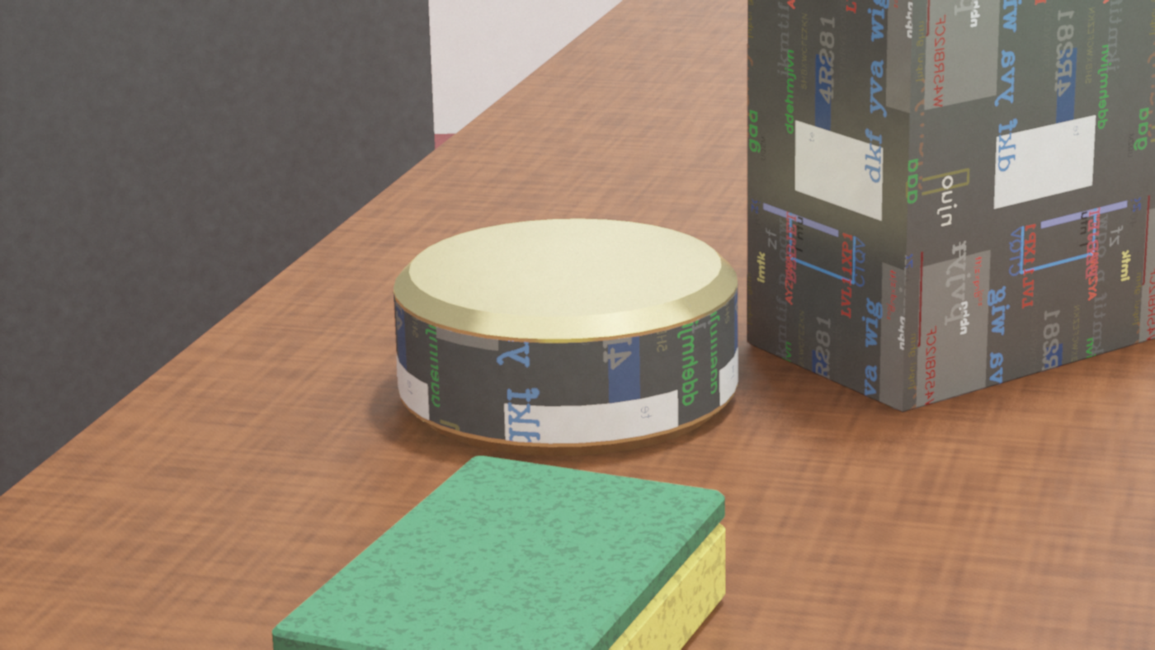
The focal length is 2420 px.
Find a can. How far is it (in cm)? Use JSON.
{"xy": [567, 336], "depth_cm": 55.9}
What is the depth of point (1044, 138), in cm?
59.5
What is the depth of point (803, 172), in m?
0.606
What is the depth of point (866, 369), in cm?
60.1
